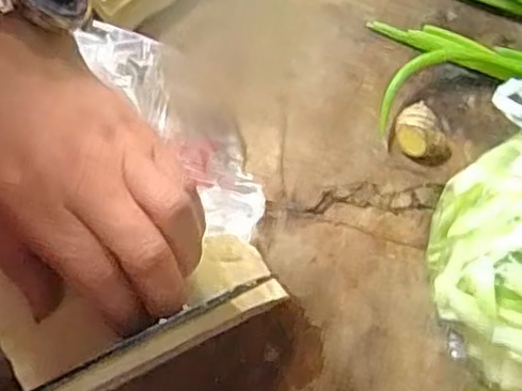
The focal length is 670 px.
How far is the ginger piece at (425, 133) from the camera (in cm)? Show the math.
Edges: (421, 101), (421, 163)
Actual size ≈ 3.4 cm
Apparent size = 163 - 101 = 62 px
Distance = focal length * actual size / apparent size = 670 * 3.4 / 62 = 36.7 cm
